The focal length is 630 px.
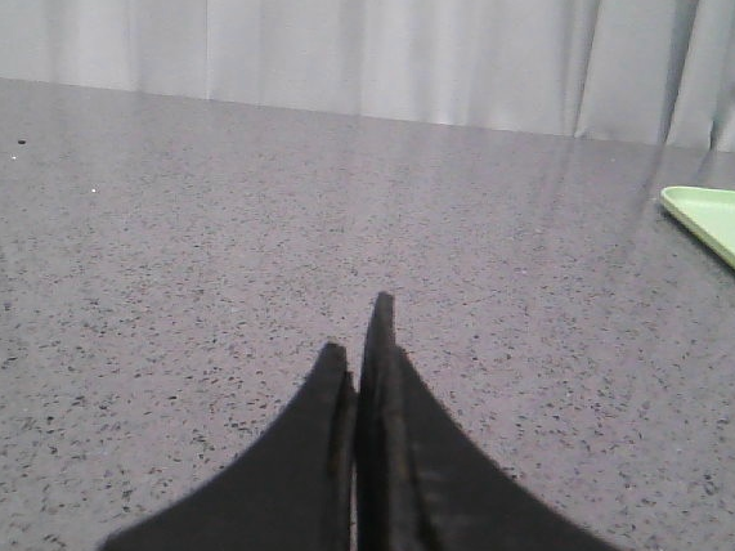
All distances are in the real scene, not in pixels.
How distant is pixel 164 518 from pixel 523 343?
26.5 centimetres

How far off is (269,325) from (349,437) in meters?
0.21

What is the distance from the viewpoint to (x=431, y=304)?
33.7 cm

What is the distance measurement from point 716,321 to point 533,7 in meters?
0.47

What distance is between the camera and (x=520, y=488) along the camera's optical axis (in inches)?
2.92

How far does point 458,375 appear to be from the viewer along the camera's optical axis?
28.1 cm

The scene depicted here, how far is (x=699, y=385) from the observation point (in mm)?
291

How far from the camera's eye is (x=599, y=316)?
342 mm

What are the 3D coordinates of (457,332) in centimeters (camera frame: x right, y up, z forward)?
(4.5, -2.8, 31.3)

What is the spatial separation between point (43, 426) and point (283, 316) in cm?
11.6

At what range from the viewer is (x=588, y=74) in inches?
28.26

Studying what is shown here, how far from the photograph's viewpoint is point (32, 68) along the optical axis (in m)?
0.74

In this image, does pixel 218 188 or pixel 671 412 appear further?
pixel 218 188

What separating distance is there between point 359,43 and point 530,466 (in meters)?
0.59

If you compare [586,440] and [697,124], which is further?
[697,124]

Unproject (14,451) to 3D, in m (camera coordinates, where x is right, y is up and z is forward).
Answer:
(-0.118, -0.059, 0.216)

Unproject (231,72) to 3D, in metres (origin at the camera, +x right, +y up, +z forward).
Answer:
(-0.159, 0.237, 0.729)

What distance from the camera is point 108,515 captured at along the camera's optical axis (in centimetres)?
19.7

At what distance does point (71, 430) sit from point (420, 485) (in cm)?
19.3

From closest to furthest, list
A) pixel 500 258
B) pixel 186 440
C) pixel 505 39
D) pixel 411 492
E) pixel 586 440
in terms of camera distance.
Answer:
pixel 411 492 → pixel 186 440 → pixel 586 440 → pixel 500 258 → pixel 505 39

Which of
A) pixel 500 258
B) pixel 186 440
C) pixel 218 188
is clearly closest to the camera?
pixel 186 440

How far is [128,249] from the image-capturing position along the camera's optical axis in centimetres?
36.3

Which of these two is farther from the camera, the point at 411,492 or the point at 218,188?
the point at 218,188
